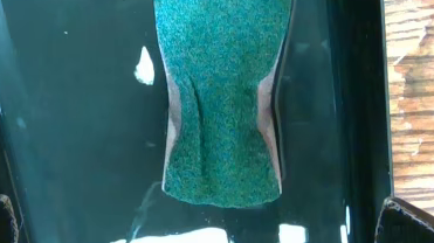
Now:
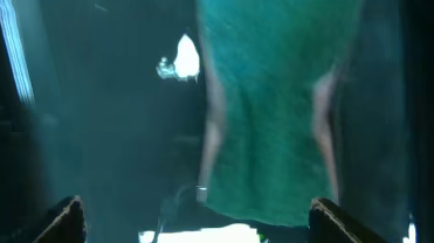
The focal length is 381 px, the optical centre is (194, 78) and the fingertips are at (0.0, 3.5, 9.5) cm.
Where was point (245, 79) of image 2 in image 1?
[196, 81]
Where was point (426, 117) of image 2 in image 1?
[352, 109]
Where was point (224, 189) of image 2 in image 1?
[182, 178]
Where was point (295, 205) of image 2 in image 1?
[243, 188]
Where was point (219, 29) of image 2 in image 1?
[172, 38]
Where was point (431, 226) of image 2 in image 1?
[359, 200]
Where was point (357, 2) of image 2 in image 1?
[288, 13]
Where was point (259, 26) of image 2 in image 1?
[206, 34]
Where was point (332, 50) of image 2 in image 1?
[269, 53]
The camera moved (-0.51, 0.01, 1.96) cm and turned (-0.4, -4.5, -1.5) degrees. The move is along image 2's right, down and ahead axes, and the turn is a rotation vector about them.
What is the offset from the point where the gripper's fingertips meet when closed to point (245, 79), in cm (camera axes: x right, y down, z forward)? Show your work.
Same point in image 1: (196, 81)
Lens distortion: small
With the camera's turn undone = (196, 81) rotated by (0.4, 4.5, 1.5) degrees = (226, 79)
Parallax in x = 226 - 245 = -19 px
Pixels from centre = 226 - 194 = 32 px
Depth = (focal length * move right - pixels from centre * move ahead) / parallax = (381 * (-0.51) - 32 * 1.96) / (-19) = (-194.31 - 62.72) / (-19) = -257.03 / (-19) = 13.5 cm
Right of the camera = (x - centre x) * depth / focal length = (245 - 194) * 13.5 / 381 = 1.8 cm
Down from the camera = (y - centre y) * depth / focal length = (79 - 78) * 13.5 / 381 = 0.0 cm
Offset = (right, down, depth) - fingertips = (1.8, 0.0, 13.5) - (0.0, 3.5, 9.5) = (1.8, -3.5, 4.0) cm
If I closed now, would that point be between the fingertips? no
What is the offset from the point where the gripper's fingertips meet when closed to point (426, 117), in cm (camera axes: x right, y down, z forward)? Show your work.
Same point in image 1: (352, 109)
Lens distortion: small
With the camera's turn undone = (352, 109) rotated by (0.4, 4.5, 1.5) degrees = (387, 112)
Parallax in x = 387 - 426 = -39 px
Pixels from centre = 387 - 194 = 193 px
Depth = (focal length * move right - pixels from centre * move ahead) / parallax = (381 * (-0.51) - 193 * 1.96) / (-39) = (-194.31 - 378.28) / (-39) = -572.59 / (-39) = 14.7 cm
Right of the camera = (x - centre x) * depth / focal length = (426 - 194) * 14.7 / 381 = 9.0 cm
Down from the camera = (y - centre y) * depth / focal length = (117 - 78) * 14.7 / 381 = 1.5 cm
Offset = (right, down, depth) - fingertips = (9.0, 1.5, 14.7) - (0.0, 3.5, 9.5) = (9.0, -2.0, 5.2) cm
If I closed now, would that point be between the fingertips? no
